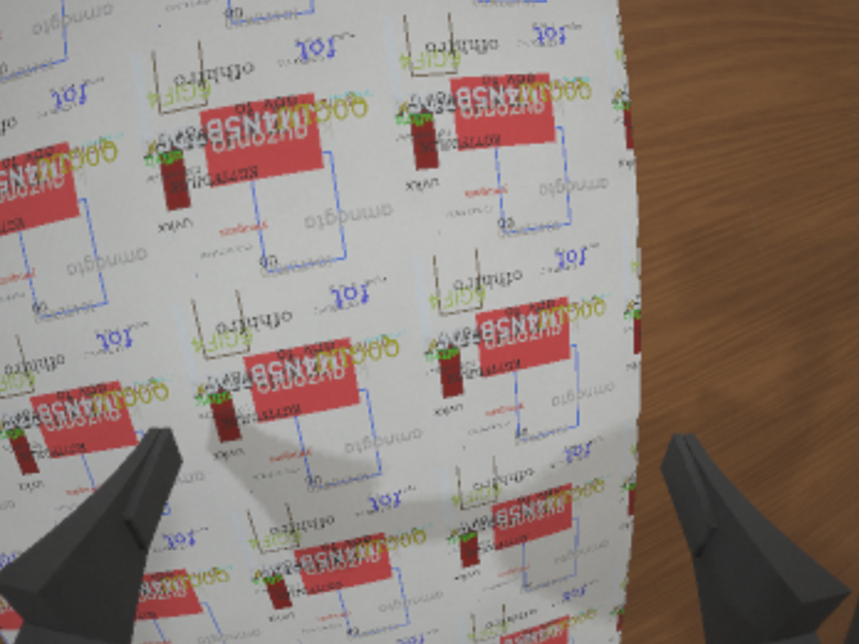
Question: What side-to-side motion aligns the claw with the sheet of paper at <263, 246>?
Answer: 1.4 inches left

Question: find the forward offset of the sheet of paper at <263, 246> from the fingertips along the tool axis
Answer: approx. 1.1 inches

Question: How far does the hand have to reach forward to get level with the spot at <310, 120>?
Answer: approx. 1.6 inches

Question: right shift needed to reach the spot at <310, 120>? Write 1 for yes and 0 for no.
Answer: 0

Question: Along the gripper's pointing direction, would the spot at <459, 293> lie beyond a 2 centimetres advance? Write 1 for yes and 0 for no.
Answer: 1

